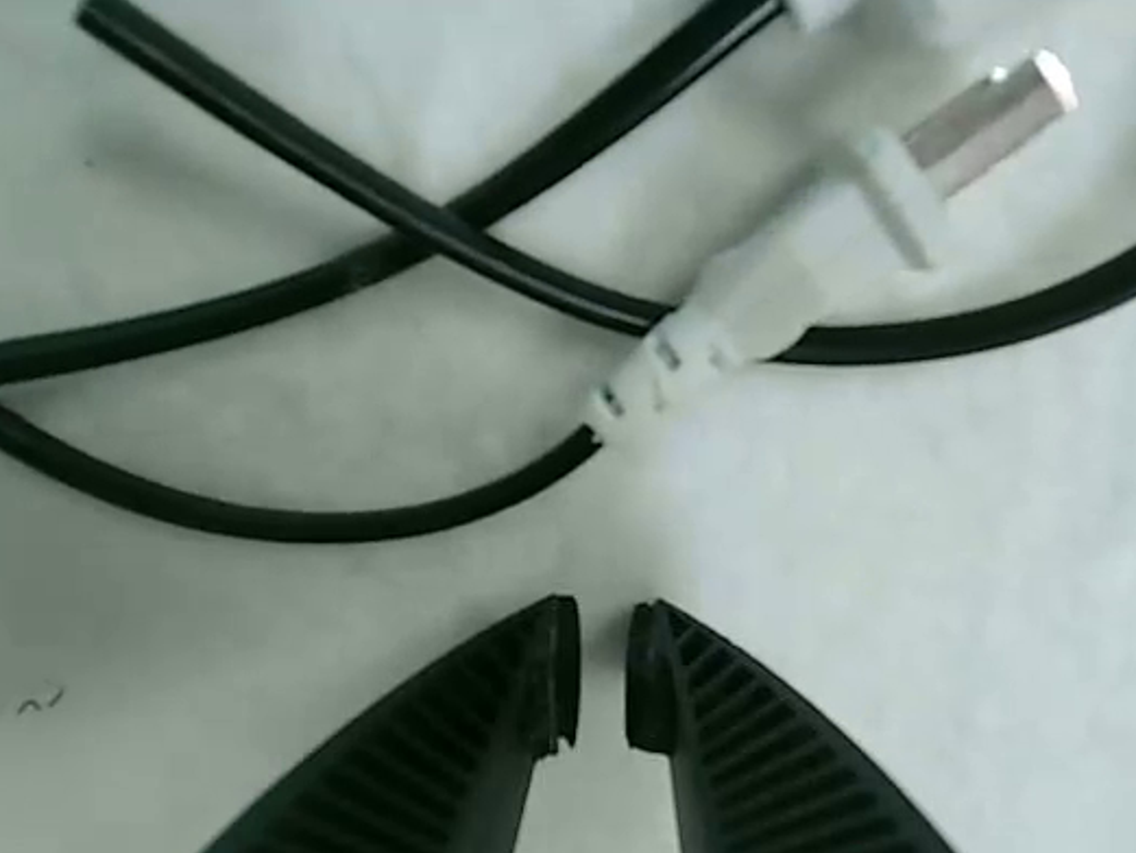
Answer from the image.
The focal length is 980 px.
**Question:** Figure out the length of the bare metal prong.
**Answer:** around 1.5 cm

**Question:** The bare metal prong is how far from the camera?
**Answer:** around 8.5 cm

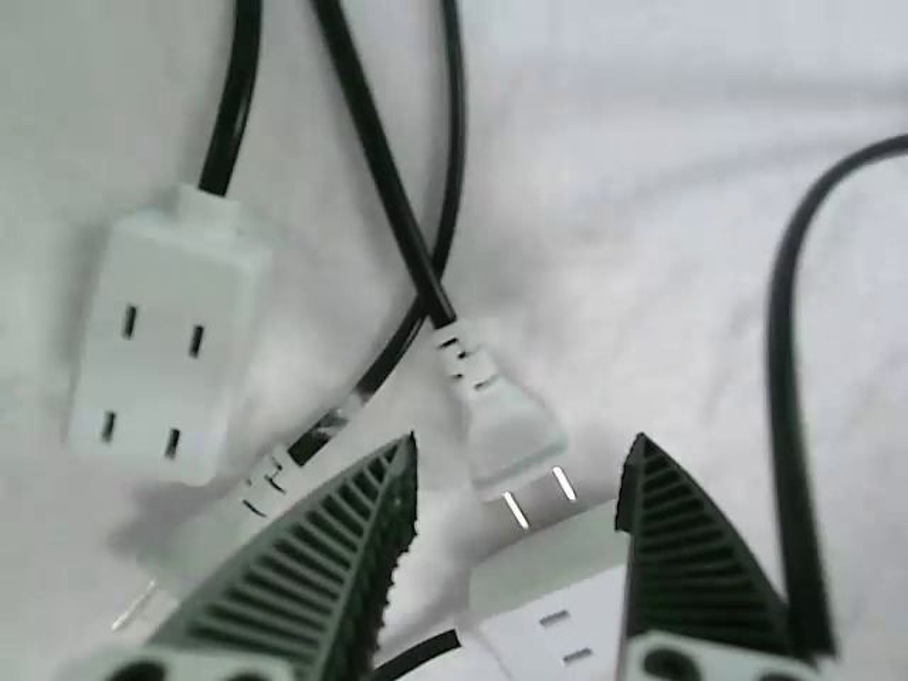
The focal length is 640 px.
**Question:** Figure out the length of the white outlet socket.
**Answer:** around 5.8 cm

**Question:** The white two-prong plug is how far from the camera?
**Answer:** around 14.7 cm

